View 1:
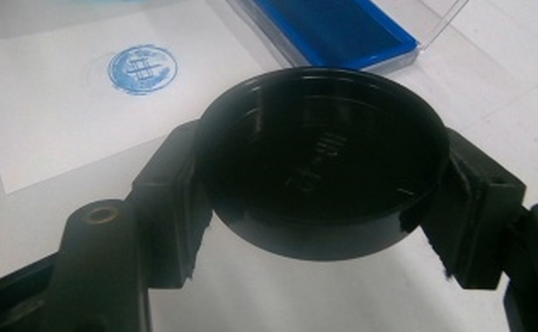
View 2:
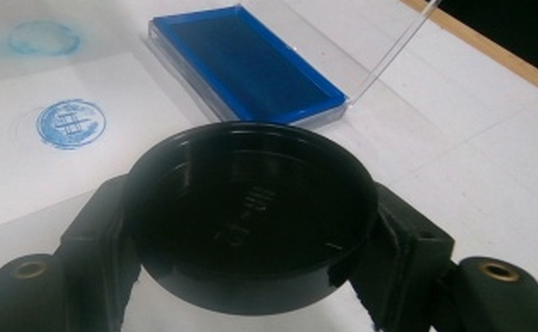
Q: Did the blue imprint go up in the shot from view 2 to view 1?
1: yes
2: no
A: 1
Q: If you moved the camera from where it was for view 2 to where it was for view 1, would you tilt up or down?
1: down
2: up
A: 1
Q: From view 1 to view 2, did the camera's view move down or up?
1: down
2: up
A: 2
